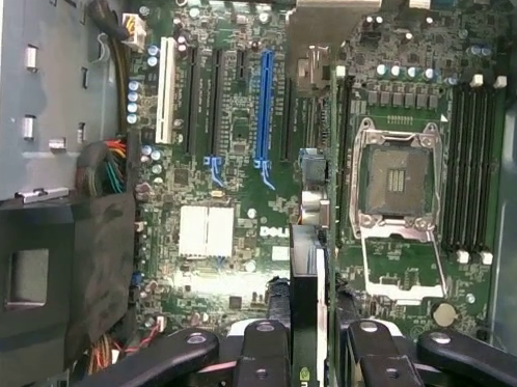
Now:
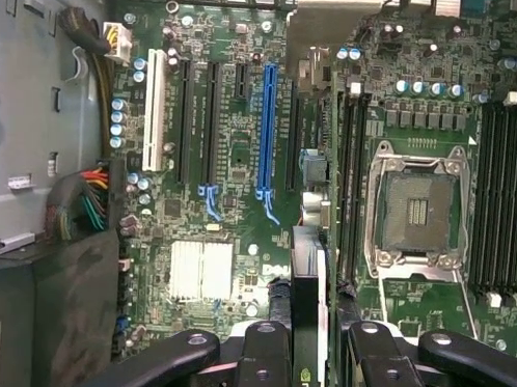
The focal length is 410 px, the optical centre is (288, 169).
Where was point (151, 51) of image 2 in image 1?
[163, 39]
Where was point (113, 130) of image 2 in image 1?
[130, 108]
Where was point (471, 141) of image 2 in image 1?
[443, 118]
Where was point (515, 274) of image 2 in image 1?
[482, 235]
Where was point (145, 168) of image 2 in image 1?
[158, 141]
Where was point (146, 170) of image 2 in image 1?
[159, 143]
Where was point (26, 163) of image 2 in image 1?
[61, 129]
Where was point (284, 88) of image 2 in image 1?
[279, 72]
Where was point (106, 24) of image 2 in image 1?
[125, 15]
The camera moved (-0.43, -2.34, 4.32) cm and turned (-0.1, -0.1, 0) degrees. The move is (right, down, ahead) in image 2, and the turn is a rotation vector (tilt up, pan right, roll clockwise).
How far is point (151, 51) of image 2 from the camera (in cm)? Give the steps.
In image 1: (163, 39)
Lens distortion: small
Without the rotation = (163, 39) rotated by (0.1, 0.1, 0) degrees = (164, 38)
Shift in x = 164 - 151 = 13 px
Pixels from centre = 164 - 288 = -124 px
Depth = (focal length * move right - pixels from centre * move ahead) / shift = (410 * (-0.43) - (-124) * 4.32) / 13 = (-176.3 - (-535.68)) / 13 = 359.38 / 13 = 27.6 cm
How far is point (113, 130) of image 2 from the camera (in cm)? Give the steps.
In image 1: (130, 108)
Lens distortion: small
Without the rotation = (130, 108) rotated by (0.1, 0.1, 0) degrees = (131, 107)
Shift in y = 107 - 130 = -23 px
Pixels from centre = 107 - 169 = -62 px
Depth = (focal length * move down - pixels from centre * move ahead) / shift = (410 * (-2.34) - (-62) * 4.32) / (-23) = (-959.4 - (-267.84)) / (-23) = -691.56 / (-23) = 30.1 cm
